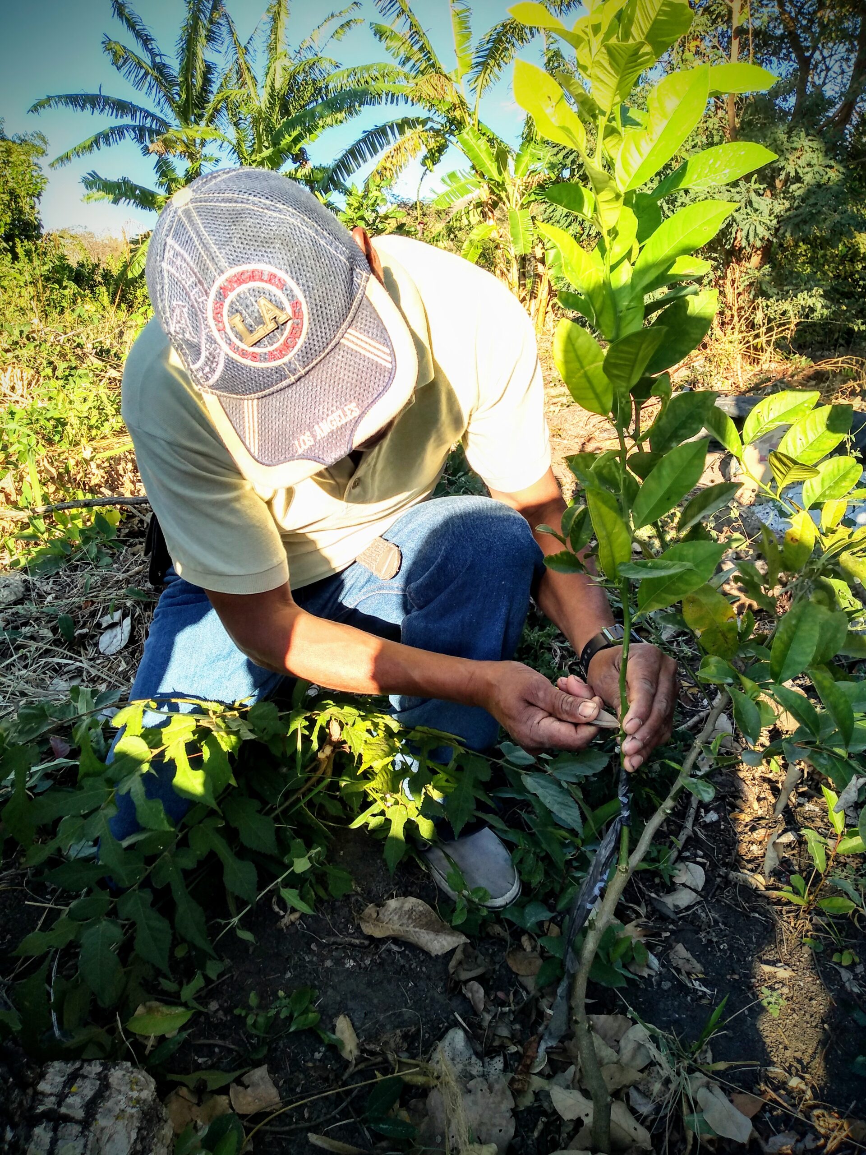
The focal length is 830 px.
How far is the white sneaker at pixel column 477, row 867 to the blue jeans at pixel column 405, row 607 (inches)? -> 11.1 inches
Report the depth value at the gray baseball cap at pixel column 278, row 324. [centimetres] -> 66.0 centimetres
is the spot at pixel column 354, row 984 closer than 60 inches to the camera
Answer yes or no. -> Yes
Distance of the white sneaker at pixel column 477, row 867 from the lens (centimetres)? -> 83.3 centimetres
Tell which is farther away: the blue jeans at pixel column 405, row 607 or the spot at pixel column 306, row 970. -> The blue jeans at pixel column 405, row 607
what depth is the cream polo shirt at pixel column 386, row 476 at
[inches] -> 35.0 inches
